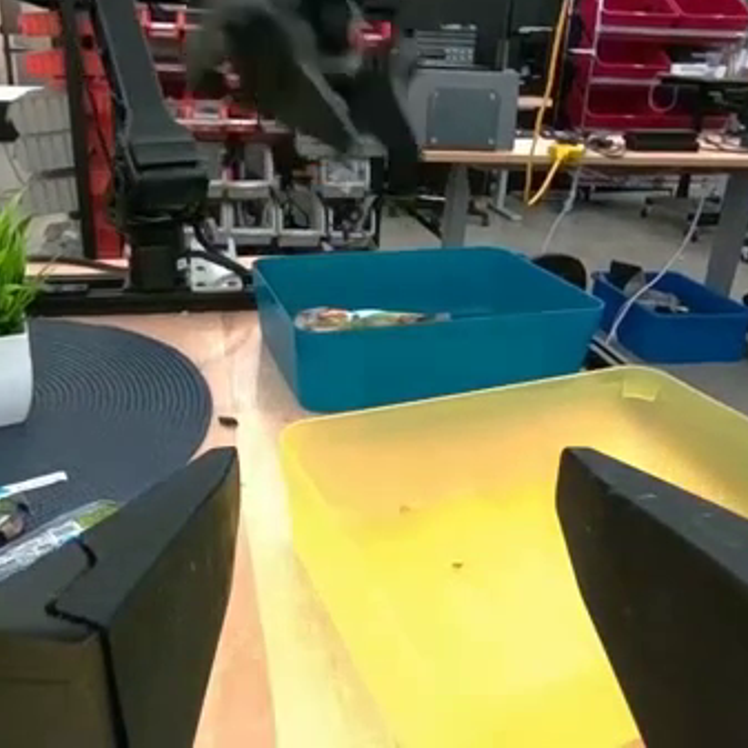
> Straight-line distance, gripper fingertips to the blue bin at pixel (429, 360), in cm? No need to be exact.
41 centimeters in a straight line.
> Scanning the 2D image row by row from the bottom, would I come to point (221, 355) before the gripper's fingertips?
No.
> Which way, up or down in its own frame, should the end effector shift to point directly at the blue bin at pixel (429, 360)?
Go down.
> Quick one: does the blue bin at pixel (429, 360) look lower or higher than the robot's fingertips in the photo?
The blue bin at pixel (429, 360) is higher in the photo.
